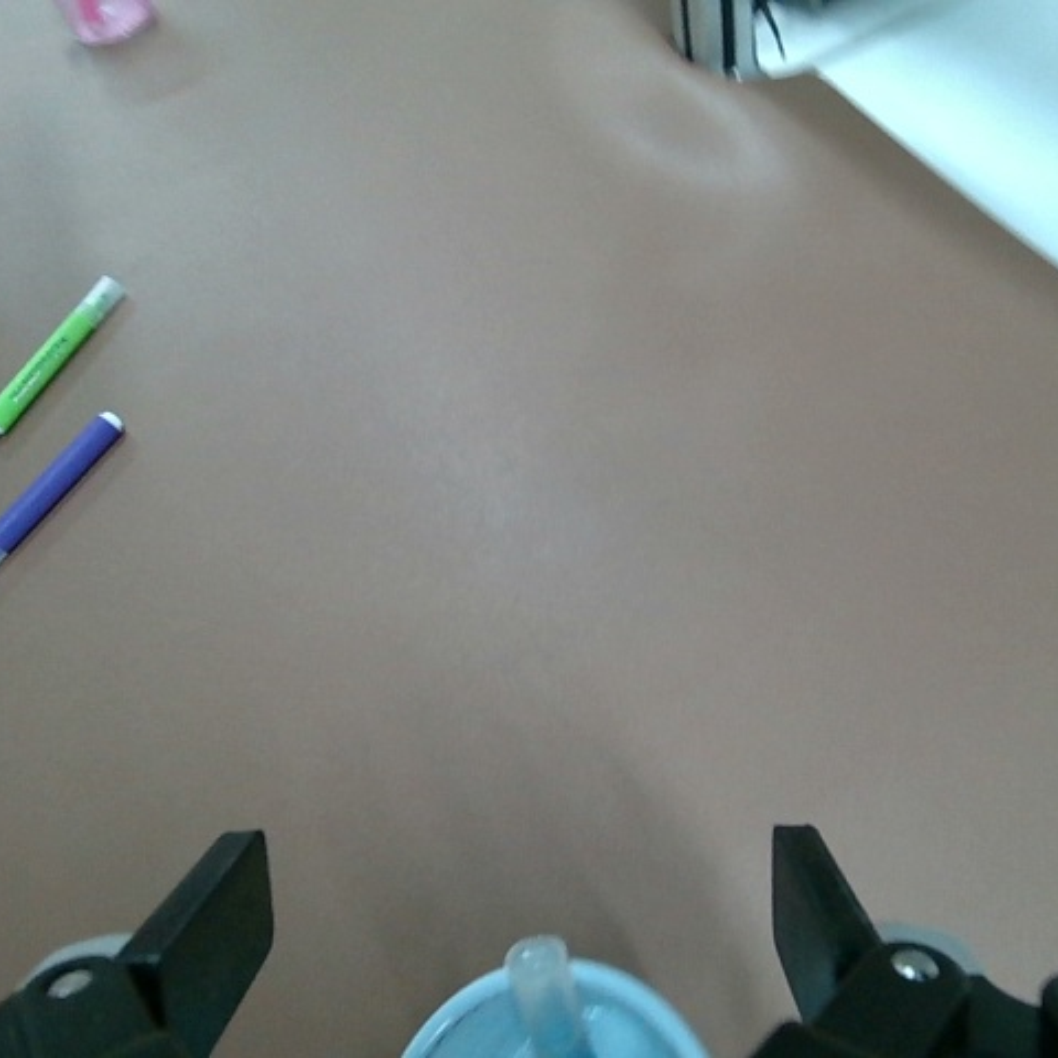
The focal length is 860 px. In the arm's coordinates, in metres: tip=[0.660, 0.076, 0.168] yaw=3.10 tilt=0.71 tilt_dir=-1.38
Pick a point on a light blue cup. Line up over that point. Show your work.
Light blue cup: pixel (541, 1008)
Going straight down, the gripper lands at: (639, 950)
Offset right in the image ≈ -0.015 m
Offset up in the image ≈ -0.024 m
Image right, in the arm's axes = (cos(yaw), sin(yaw)) = (cos(3.10), sin(3.10)) = (-0.999, 0.042)
Image up, in the arm's axes = (-sin(yaw), cos(yaw)) = (-0.042, -0.999)
Move = offset right × image right + offset up × image up = -0.015 × (-0.999, 0.042) + (-0.024) × (-0.042, -0.999) = (0.016, 0.023) m
Target = tip + move = (0.660, 0.076) + (0.016, 0.023) = (0.676, 0.099) m
Length of the move = √(0.016² + 0.023²) = 0.028 m
Lined up before moving (within 0.02 m)? 0.028 ≥ 0.02, so no
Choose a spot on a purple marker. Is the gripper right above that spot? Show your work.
Purple marker: pixel (100, 435)
Going straight down, the gripper lands at: (639, 950)
Offset right in the image ≈ -0.300 m
Offset up in the image ≈ 0.281 m
Image right, in the arm's axes = (cos(yaw), sin(yaw)) = (cos(3.10), sin(3.10)) = (-0.999, 0.042)
Image up, in the arm's axes = (-sin(yaw), cos(yaw)) = (-0.042, -0.999)
Move = offset right × image right + offset up × image up = -0.300 × (-0.999, 0.042) + 0.281 × (-0.042, -0.999) = (0.288, -0.293) m
Target = tip + move = (0.660, 0.076) + (0.288, -0.293) = (0.948, -0.217) m
Length of the move = √(0.288² + (-0.293)²) = 0.411 m
Lined up (within 0.02 m)? 0.411 ≥ 0.02, so no
